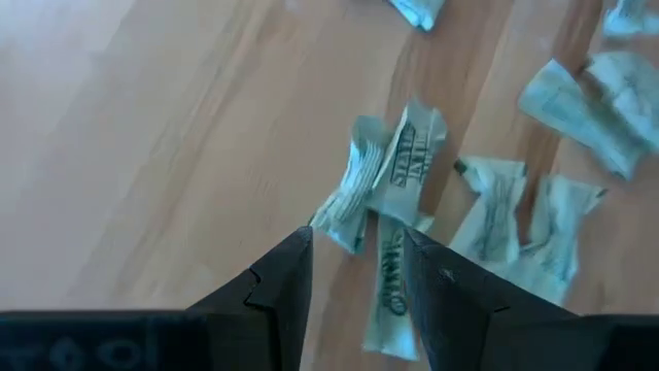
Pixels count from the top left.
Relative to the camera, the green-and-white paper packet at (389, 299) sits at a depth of 6in.
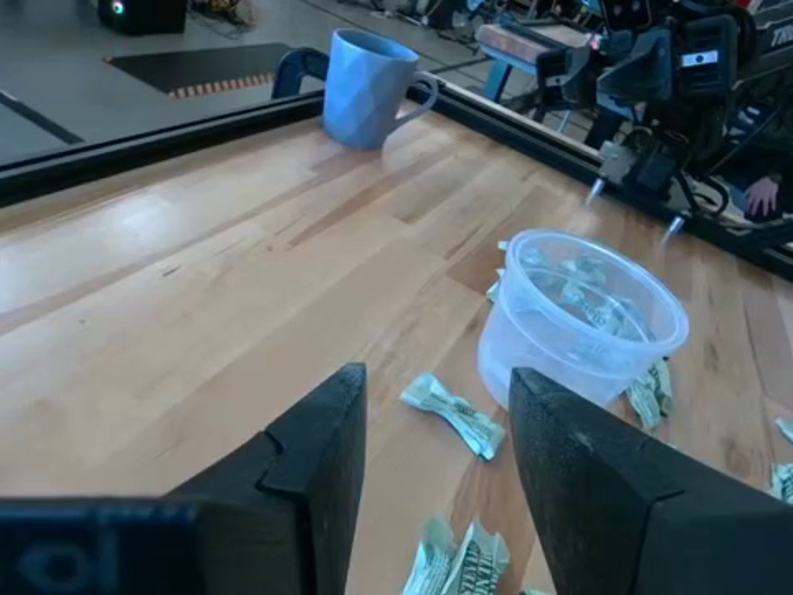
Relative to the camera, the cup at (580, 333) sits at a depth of 11in.
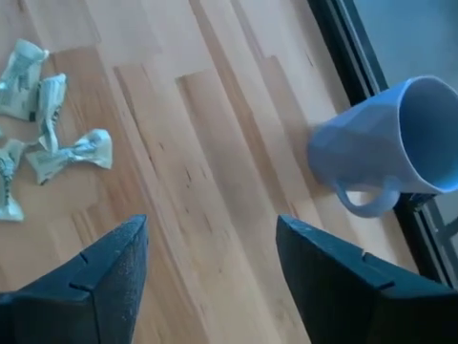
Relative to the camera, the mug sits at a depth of 8in.
